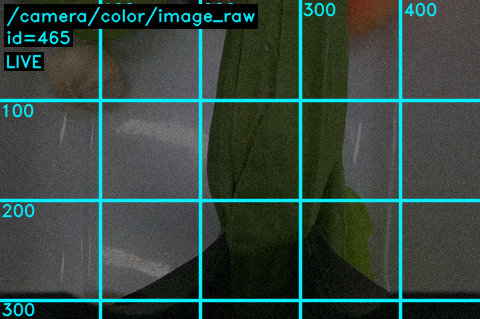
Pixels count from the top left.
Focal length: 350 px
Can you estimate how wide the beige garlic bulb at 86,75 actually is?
47 mm
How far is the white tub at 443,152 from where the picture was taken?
232 mm
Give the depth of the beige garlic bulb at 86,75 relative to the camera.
229 mm
